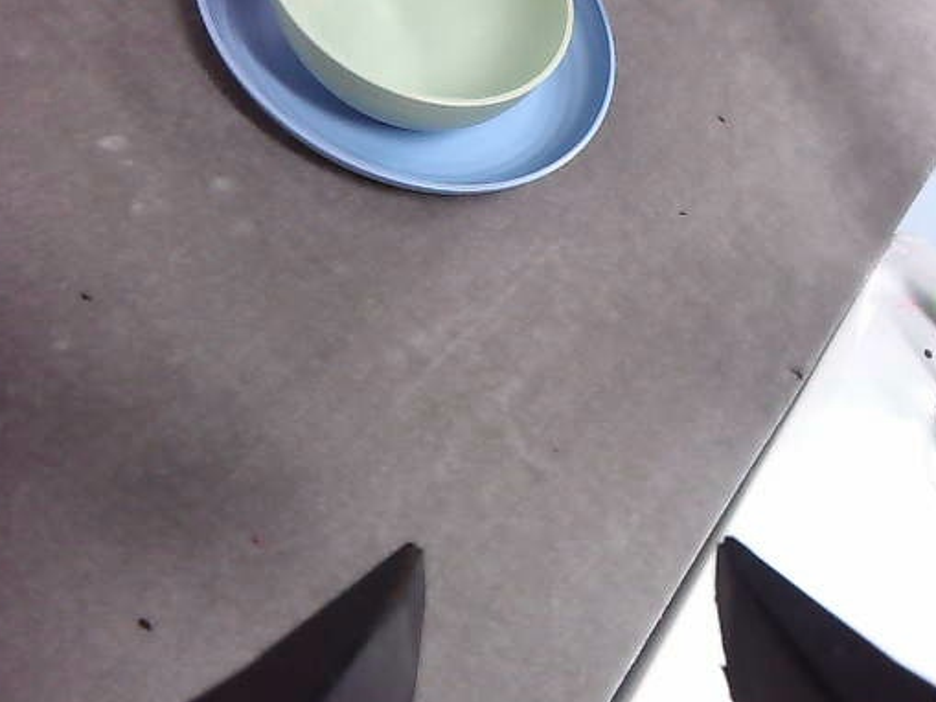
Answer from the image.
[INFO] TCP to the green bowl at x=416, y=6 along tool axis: 14.3 inches
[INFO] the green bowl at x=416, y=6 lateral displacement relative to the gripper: 3.2 inches left
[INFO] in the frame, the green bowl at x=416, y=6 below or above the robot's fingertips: above
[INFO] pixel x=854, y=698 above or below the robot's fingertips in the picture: below
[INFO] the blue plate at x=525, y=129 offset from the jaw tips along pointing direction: 13.2 inches
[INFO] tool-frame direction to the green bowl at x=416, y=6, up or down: up
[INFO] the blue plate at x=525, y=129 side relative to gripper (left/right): left
